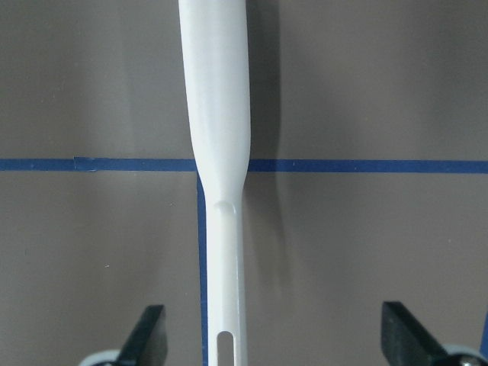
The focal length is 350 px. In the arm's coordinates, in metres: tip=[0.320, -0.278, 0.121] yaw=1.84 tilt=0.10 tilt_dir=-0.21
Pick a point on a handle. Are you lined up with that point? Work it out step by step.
Handle: at (217, 115)
Spot straight below the gripper: (268, 227)
Error right in the image ≈ -0.030 m
Error up in the image ≈ 0.089 m
Image right, in the arm's axes = (cos(yaw), sin(yaw)) = (cos(1.84), sin(1.84)) = (-0.266, 0.964)
Image up, in the arm's axes = (-sin(yaw), cos(yaw)) = (-0.964, -0.266)
Move = error right × image right + error up × image up = -0.030 × (-0.266, 0.964) + 0.089 × (-0.964, -0.266) = (-0.078, -0.053) m
Goal = tip + move = (0.320, -0.278) + (-0.078, -0.053) = (0.242, -0.331) m
Length of the move = √((-0.078)² + (-0.053)²) = 0.094 m
Lined up (within 0.02 m)? 0.094 ≥ 0.02, so no
